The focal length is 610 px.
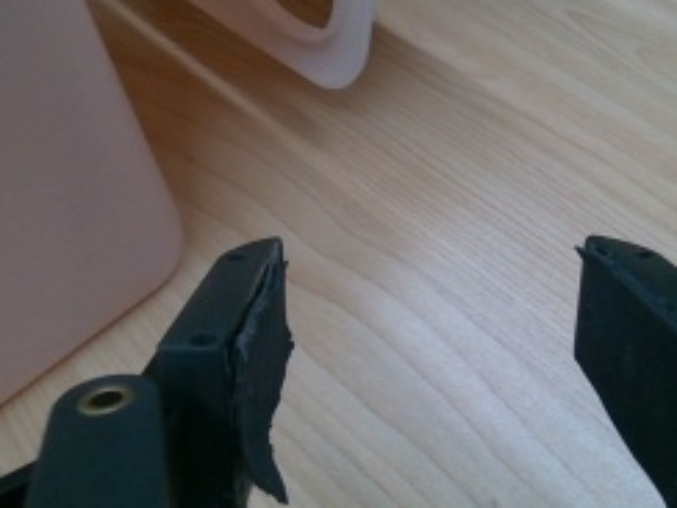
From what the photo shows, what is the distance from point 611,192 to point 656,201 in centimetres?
1.6

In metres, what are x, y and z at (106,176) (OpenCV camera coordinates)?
(-0.061, -0.021, 0.163)

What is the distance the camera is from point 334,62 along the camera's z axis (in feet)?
0.707

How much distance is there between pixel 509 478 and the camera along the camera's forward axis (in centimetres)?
16.3

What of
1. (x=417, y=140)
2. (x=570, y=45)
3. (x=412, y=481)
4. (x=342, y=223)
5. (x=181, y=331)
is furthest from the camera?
(x=570, y=45)

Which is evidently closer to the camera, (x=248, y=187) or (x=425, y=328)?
(x=425, y=328)

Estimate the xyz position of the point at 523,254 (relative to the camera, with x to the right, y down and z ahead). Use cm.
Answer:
(6.3, 0.0, 20.3)

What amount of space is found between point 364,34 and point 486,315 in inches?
4.00

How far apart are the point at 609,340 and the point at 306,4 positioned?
0.826 feet

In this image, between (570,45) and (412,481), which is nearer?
(412,481)

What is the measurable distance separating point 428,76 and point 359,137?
0.046 m

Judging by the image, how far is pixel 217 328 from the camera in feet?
0.248

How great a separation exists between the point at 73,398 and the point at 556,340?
0.151m

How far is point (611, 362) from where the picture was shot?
87 millimetres

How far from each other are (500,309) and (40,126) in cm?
13.9

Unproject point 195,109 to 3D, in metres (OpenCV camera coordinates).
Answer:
(-0.059, -0.061, 0.257)

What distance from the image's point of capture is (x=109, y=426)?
0.065 meters

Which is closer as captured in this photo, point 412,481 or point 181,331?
point 181,331

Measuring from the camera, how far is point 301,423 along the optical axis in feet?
0.583

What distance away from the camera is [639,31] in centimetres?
26.3

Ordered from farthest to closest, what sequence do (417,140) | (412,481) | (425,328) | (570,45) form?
(570,45), (417,140), (425,328), (412,481)

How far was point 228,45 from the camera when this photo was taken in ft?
0.917

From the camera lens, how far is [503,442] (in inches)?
6.64
